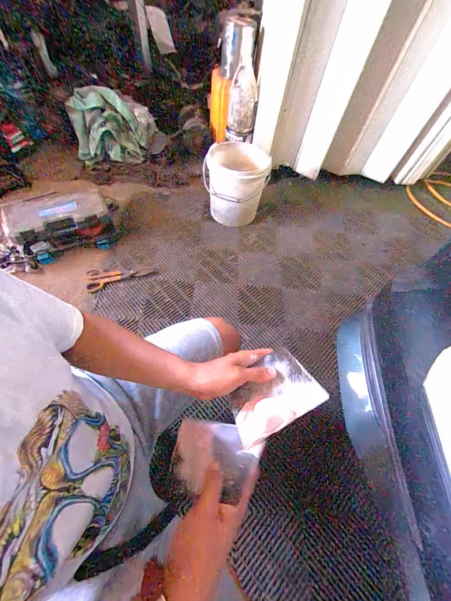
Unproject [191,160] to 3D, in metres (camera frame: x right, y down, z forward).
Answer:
(-0.227, -0.942, 1.635)

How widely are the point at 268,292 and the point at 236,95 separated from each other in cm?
103.4

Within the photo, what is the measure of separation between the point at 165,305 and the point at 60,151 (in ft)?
3.64

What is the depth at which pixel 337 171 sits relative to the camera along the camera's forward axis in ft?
5.03

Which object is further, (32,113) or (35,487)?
(32,113)

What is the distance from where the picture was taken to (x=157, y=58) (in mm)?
1378

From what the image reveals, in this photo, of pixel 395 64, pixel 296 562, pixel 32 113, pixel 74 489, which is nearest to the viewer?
pixel 74 489

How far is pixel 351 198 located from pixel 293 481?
116.1 centimetres

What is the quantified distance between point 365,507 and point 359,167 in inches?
67.01

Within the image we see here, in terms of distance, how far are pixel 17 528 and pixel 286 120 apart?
1.65m

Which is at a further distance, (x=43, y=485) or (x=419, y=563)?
(x=419, y=563)

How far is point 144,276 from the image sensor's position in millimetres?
1086

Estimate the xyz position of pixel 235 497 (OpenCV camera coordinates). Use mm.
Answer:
(12, 241, 299)

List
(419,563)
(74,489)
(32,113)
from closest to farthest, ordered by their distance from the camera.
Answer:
(74,489)
(419,563)
(32,113)

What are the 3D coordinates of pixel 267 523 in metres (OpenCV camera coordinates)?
(0.122, 0.647, 0.706)

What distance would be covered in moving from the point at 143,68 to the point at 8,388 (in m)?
1.91

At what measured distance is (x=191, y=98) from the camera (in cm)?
155.7

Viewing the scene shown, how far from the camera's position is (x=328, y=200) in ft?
3.81

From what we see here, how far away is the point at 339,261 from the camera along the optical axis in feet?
3.75

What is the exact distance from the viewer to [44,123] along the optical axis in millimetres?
1275

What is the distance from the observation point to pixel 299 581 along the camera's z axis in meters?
0.66

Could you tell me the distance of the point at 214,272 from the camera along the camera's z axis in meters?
1.16

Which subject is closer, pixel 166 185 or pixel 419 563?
pixel 419 563
